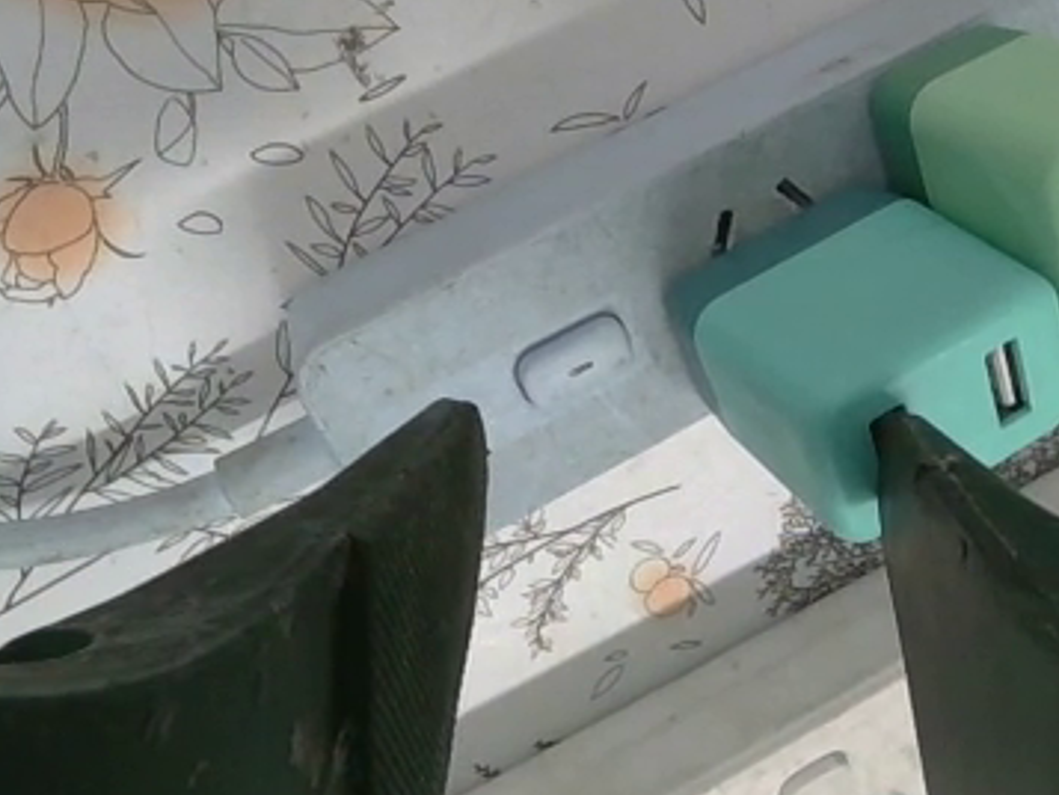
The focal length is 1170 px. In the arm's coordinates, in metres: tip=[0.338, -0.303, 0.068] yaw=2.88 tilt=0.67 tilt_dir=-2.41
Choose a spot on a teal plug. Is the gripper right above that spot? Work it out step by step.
Teal plug: at (873, 354)
Where the gripper would land: (596, 345)
Offset right in the picture ≈ 0.023 m
Offset up in the picture ≈ 0.010 m
Picture right, in the arm's axes = (cos(yaw), sin(yaw)) = (cos(2.88), sin(2.88)) = (-0.966, 0.259)
Picture up, in the arm's axes = (-sin(yaw), cos(yaw)) = (-0.259, -0.966)
Move = offset right * picture right + offset up * picture up = 0.023 * (-0.966, 0.259) + 0.010 * (-0.259, -0.966) = (-0.025, -0.004) m
New position = tip + move = (0.338, -0.303) + (-0.025, -0.004) = (0.313, -0.307) m
Distance to move = sqrt((-0.025)^2 + (-0.004)^2) = 0.025 m
Lined up (within 0.02 m)? 0.025 >= 0.02, so no
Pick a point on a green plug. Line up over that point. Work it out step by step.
Green plug: at (1048, 191)
Where the gripper would land: (596, 345)
Offset right in the picture ≈ 0.048 m
Offset up in the picture ≈ 0.029 m
Picture right, in the arm's axes = (cos(yaw), sin(yaw)) = (cos(2.88), sin(2.88)) = (-0.966, 0.259)
Picture up, in the arm's axes = (-sin(yaw), cos(yaw)) = (-0.259, -0.966)
Move = offset right * picture right + offset up * picture up = 0.048 * (-0.966, 0.259) + 0.029 * (-0.259, -0.966) = (-0.054, -0.016) m
New position = tip + move = (0.338, -0.303) + (-0.054, -0.016) = (0.284, -0.319) m
Distance to move = sqrt((-0.054)^2 + (-0.016)^2) = 0.056 m
Lined up to begin with (within 0.02 m)? 0.056 >= 0.02, so no
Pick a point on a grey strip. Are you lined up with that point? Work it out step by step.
Grey strip: at (621, 238)
Where the gripper would land: (596, 345)
Offset right in the picture ≈ 0.005 m
Offset up in the picture ≈ 0.016 m
Picture right, in the arm's axes = (cos(yaw), sin(yaw)) = (cos(2.88), sin(2.88)) = (-0.966, 0.259)
Picture up, in the arm's axes = (-sin(yaw), cos(yaw)) = (-0.259, -0.966)
Move = offset right * picture right + offset up * picture up = 0.005 * (-0.966, 0.259) + 0.016 * (-0.259, -0.966) = (-0.009, -0.014) m
New position = tip + move = (0.338, -0.303) + (-0.009, -0.014) = (0.329, -0.317) m
Distance to move = sqrt((-0.009)^2 + (-0.014)^2) = 0.017 m
Lined up (within 0.02 m)? 0.017 < 0.02, so yes
